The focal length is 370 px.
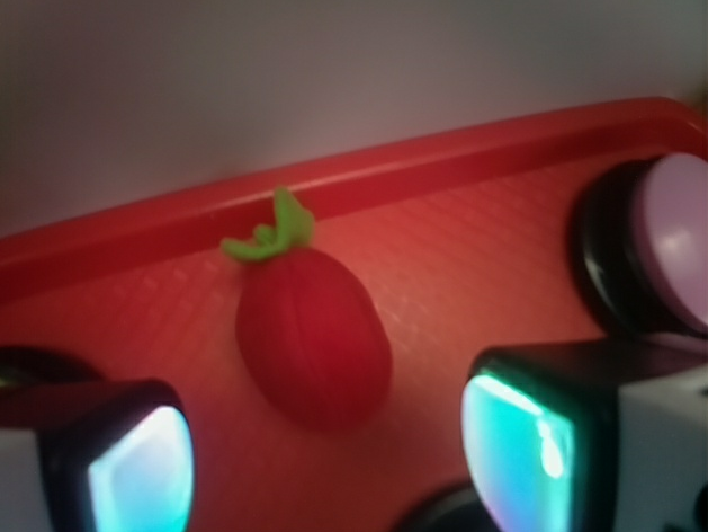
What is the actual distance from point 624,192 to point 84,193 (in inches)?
7.69

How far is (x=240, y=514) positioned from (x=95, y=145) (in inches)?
4.93

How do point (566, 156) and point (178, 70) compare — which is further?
point (566, 156)

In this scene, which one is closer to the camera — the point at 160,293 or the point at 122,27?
the point at 122,27

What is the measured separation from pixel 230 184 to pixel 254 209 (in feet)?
0.042

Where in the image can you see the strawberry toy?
(314, 334)

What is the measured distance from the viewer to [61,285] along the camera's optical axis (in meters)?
0.126

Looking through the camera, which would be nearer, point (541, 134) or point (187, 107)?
point (187, 107)

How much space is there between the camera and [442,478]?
0.425ft

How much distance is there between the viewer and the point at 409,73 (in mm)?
117

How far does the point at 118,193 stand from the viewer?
4.76 inches

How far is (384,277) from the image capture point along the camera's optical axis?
0.145m

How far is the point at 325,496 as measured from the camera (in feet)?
0.403

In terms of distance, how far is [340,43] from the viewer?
0.098 m

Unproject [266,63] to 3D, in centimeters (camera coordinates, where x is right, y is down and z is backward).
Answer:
(-2.3, -5.3, -9.6)

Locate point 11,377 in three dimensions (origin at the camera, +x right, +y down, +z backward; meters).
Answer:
(-0.117, 0.038, -0.111)

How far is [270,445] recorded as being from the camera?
0.124 meters

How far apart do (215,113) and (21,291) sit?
99 millimetres
